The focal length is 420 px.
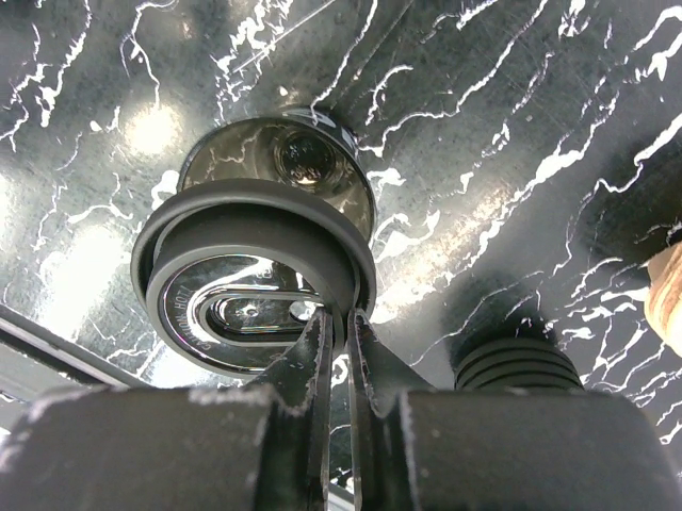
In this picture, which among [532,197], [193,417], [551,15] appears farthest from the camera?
[532,197]

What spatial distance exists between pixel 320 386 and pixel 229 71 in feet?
0.699

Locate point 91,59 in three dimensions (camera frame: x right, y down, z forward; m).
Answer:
(-0.151, -0.120, 0.246)

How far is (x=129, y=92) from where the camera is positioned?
253 millimetres

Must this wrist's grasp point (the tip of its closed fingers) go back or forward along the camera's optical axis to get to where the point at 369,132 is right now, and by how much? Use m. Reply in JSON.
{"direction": "forward", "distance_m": 0.104}

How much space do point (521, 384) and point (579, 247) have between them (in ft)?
0.327

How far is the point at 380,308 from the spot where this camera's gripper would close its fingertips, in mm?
171

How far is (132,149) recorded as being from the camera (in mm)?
271

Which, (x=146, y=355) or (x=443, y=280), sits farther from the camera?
(x=146, y=355)

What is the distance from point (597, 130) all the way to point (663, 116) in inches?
1.38

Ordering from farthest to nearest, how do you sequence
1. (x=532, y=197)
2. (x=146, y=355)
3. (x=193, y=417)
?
1. (x=146, y=355)
2. (x=532, y=197)
3. (x=193, y=417)

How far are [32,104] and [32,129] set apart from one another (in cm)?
1.6

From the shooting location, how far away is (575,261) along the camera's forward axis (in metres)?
0.284

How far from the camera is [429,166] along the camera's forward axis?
260mm

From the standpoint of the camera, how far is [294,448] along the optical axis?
0.054 metres

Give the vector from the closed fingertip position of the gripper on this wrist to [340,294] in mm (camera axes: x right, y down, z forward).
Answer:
(0, -8, -11)

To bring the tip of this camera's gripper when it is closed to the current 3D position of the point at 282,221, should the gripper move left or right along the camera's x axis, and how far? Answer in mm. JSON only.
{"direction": "left", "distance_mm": 18}

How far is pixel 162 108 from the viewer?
0.842 feet

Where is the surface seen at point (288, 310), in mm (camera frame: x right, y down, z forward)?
(-21, 18, 152)

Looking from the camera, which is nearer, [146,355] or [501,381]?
[501,381]

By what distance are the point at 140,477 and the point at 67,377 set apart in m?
0.441

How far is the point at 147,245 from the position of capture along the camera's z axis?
14.0cm

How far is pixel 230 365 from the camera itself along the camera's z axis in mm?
166

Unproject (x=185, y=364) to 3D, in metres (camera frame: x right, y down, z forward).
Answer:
(-0.140, 0.092, 0.365)

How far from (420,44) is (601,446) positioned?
0.781 ft

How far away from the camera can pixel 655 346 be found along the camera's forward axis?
1.027 feet

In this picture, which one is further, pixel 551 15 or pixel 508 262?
pixel 508 262
